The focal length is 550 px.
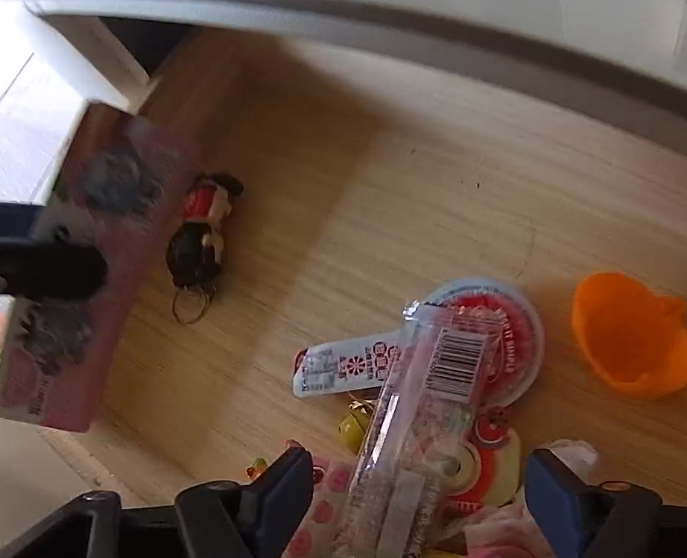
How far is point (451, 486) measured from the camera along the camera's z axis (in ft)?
0.669

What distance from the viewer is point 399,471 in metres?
0.208

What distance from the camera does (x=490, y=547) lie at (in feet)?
0.597

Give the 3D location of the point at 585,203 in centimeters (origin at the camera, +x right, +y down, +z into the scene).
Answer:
(11.4, -3.8, 24.5)

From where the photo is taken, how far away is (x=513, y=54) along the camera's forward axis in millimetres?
97

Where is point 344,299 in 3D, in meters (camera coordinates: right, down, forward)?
(0.001, 0.010, 0.274)

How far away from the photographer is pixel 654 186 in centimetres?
20.6

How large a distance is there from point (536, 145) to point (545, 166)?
14mm

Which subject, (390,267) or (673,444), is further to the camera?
(390,267)

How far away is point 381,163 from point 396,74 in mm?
56

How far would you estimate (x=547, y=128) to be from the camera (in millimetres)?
220

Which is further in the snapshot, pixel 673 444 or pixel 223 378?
pixel 223 378

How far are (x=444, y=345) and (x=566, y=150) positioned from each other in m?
0.102

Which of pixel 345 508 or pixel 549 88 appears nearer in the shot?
pixel 549 88

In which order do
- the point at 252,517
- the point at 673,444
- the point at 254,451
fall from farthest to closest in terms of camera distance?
the point at 254,451 → the point at 673,444 → the point at 252,517

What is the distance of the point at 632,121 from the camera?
0.090m

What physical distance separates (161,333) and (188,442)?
0.211 feet

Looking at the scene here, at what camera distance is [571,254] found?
241mm

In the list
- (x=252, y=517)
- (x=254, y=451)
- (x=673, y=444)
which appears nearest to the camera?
(x=252, y=517)

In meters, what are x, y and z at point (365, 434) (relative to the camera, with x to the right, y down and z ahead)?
(0.008, 0.063, 0.219)

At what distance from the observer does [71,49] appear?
25.1 cm

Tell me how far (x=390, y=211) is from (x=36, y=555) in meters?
0.236

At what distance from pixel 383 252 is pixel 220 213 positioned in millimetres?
95
